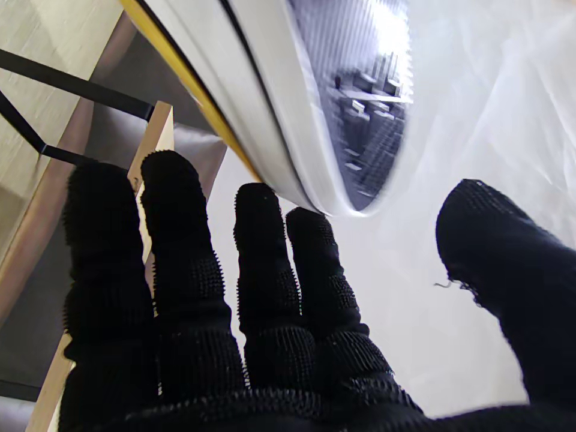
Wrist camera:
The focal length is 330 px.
Does the camera see the spot at (526, 179) at a greater distance than the spot at (20, 281)?

Yes

Estimate how far from the lens the spot at (373, 371) is. Answer in cm.

Approximately 9.5cm

What depth would a depth sensor at the camera report for the spot at (497, 388)? Answer in cm.

Approximately 58.1cm

Work out how far the spot at (366, 239) is from the camera's viewpoint. Answer in cm.

Approximately 54.0cm

Which has the larger depth value, the spot at (413, 326) or the spot at (571, 182)?

The spot at (571, 182)

What's the distance between the spot at (497, 388) and the spot at (571, 182)? Answer in cm.

Approximately 46.4cm

